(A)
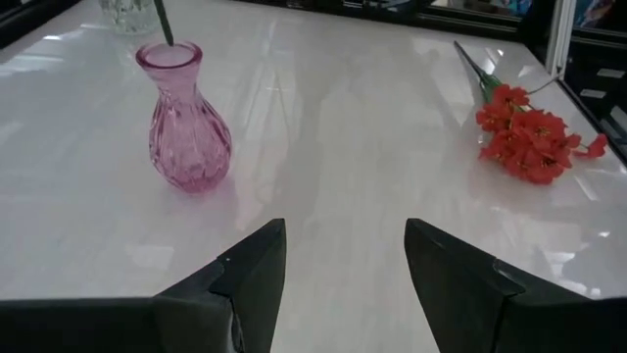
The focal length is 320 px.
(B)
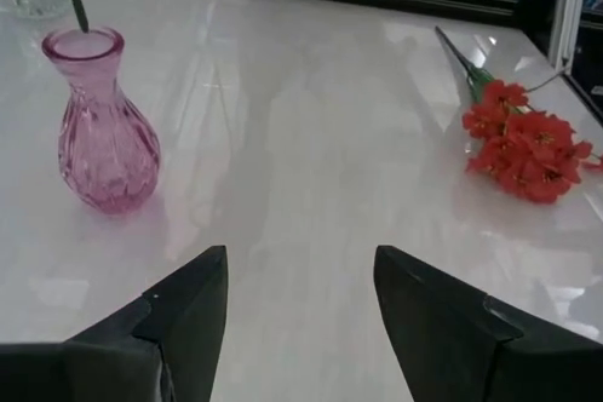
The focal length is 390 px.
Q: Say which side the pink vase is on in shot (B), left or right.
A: left
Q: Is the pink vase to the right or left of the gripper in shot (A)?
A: left
